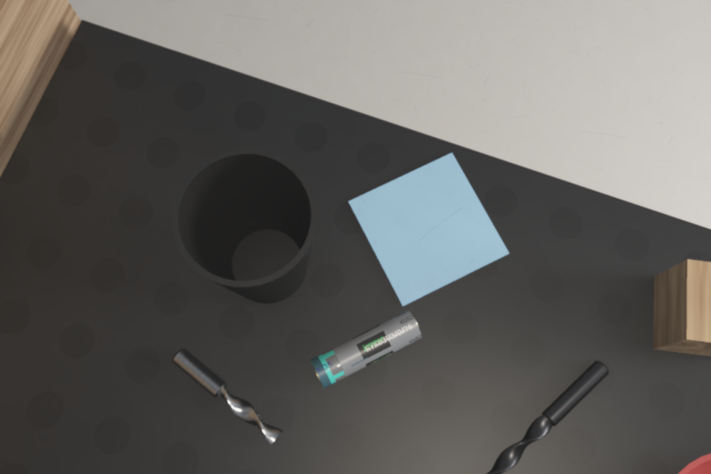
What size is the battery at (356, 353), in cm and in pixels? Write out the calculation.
True span ≈ 6.5 cm
Edge pixels: (317, 373), (417, 323)
Span in pixels = √((417 - 317)² + (373 - 323)²) = 112 px
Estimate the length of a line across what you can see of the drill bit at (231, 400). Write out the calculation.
True span ≈ 7.6 cm
Edge pixels: (176, 353), (276, 437)
Span in pixels = √((276 - 176)² + (437 - 353)²) = 131 px
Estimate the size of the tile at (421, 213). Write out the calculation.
True span ≈ 7.5 cm
Edge pixels: (402, 175), (455, 280)
Span in pixels = √((455 - 402)² + (280 - 175)²) = 118 px
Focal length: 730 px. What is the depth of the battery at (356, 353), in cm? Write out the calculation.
Distance from the camera = focal length · true span / span in pixels = 730 · 6.5 / 112 = 42.4 cm
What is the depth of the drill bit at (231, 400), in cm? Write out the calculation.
Distance from the camera = focal length · true span / span in pixels = 730 · 7.6 / 131 = 42.4 cm
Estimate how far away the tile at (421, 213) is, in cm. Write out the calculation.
Distance from the camera = focal length · true span / span in pixels = 730 · 7.5 / 118 = 46.4 cm
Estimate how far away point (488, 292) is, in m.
0.45
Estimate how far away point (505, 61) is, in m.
1.46
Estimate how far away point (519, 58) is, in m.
1.46
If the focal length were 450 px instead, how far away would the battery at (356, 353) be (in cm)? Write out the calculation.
Distance from the camera = focal length · true span / span in pixels = 450 · 6.5 / 112 = 26.1 cm
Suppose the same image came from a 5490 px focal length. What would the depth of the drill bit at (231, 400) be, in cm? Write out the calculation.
Distance from the camera = focal length · true span / span in pixels = 5490 · 7.6 / 131 = 318.5 cm
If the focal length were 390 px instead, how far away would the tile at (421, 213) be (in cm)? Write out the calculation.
Distance from the camera = focal length · true span / span in pixels = 390 · 7.5 / 118 = 24.8 cm
